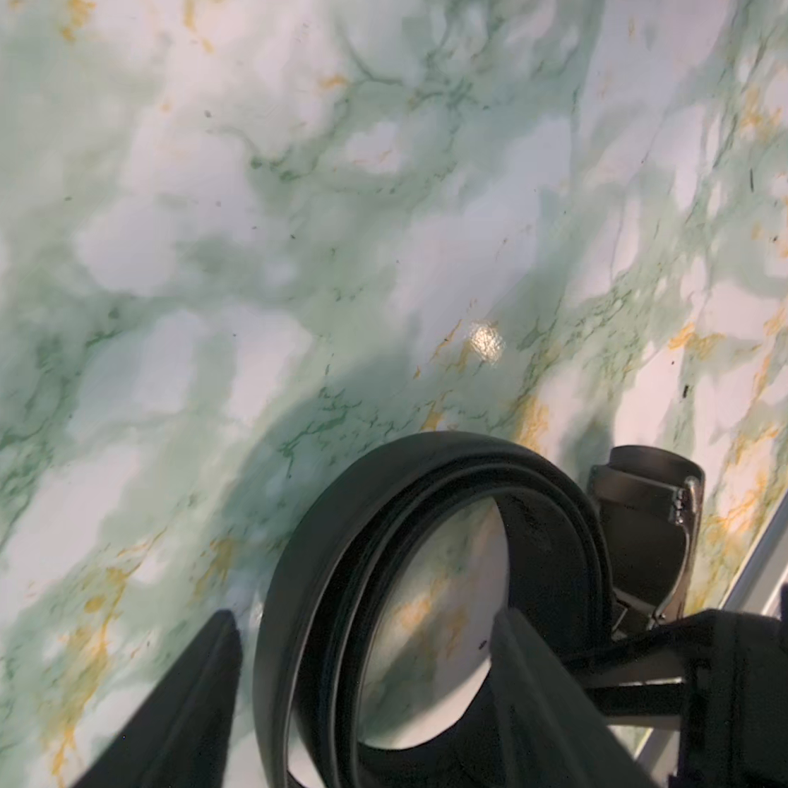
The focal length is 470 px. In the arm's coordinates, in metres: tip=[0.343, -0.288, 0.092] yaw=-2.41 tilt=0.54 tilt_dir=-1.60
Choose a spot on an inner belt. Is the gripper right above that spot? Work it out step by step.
Inner belt: at (359, 535)
Spot straight below the gripper: (273, 505)
Gap right in the picture ≈ 0.016 m
Gap up in the picture ≈ 0.002 m
Picture right, in the arm's axes = (cos(yaw), sin(yaw)) = (cos(-2.41), sin(-2.41)) = (-0.744, -0.668)
Picture up, in the arm's axes = (-sin(yaw), cos(yaw)) = (0.668, -0.744)
Move = gap right × picture right + gap up × picture up = 0.016 × (-0.744, -0.668) + 0.002 × (0.668, -0.744) = (-0.011, -0.012) m
Goal = tip + move = (0.343, -0.288) + (-0.011, -0.012) = (0.332, -0.300) m
Distance to move = √((-0.011)² + (-0.012)²) = 0.016 m
Lined up (within 0.02 m)? 0.016 < 0.02, so yes
